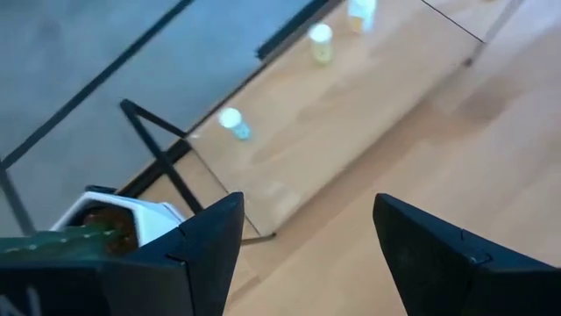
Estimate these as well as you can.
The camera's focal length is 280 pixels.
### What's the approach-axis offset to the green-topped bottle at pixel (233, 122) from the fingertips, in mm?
Estimated 264 mm.

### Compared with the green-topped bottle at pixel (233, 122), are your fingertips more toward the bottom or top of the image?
The fingertips are nearer the bottom of the image than the green-topped bottle at pixel (233, 122).

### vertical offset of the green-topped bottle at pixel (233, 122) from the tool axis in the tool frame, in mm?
The gripper should go 23 mm down.

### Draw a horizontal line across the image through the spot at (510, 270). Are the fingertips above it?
Yes.

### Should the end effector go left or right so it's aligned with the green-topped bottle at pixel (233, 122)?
I'm going with left.

